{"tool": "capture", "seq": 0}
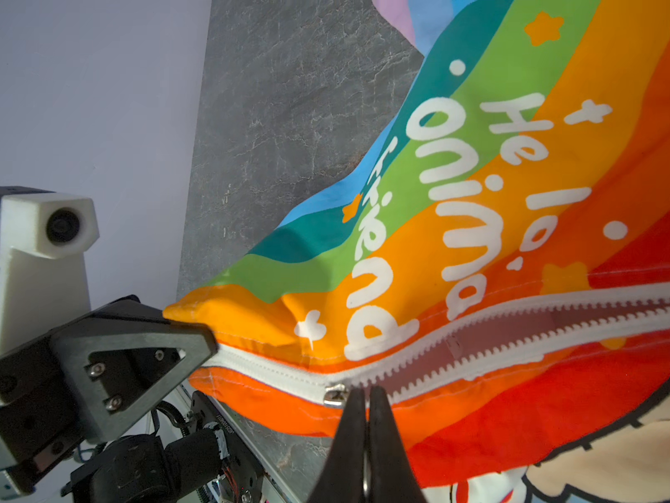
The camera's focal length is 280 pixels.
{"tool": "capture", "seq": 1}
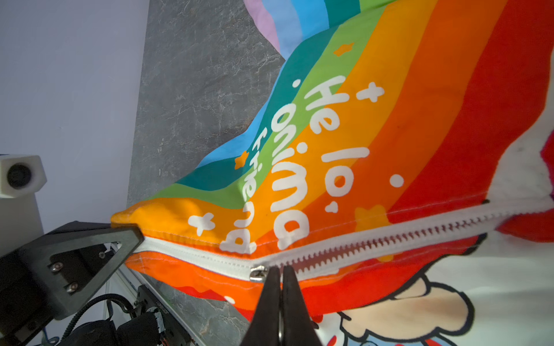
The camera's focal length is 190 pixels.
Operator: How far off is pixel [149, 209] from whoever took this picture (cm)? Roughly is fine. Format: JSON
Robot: {"answer_cm": 18}
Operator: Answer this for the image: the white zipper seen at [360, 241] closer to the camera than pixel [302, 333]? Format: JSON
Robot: {"answer": false}
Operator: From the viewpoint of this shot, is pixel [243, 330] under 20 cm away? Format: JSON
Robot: {"answer": false}
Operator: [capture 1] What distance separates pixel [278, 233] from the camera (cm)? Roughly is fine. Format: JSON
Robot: {"answer_cm": 12}
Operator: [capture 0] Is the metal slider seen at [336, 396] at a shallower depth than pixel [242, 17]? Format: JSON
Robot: {"answer": true}
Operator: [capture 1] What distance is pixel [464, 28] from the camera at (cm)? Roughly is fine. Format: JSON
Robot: {"answer_cm": 13}
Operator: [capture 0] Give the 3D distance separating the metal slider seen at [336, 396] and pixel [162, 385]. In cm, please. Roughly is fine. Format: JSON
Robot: {"answer_cm": 12}
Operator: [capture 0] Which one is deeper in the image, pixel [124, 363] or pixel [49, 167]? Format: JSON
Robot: {"answer": "pixel [49, 167]"}
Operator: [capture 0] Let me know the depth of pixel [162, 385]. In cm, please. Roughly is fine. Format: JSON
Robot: {"answer_cm": 18}
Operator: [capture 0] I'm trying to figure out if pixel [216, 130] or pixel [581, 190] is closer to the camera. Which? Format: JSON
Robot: {"answer": "pixel [581, 190]"}
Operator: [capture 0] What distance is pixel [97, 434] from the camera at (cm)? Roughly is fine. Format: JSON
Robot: {"answer_cm": 18}
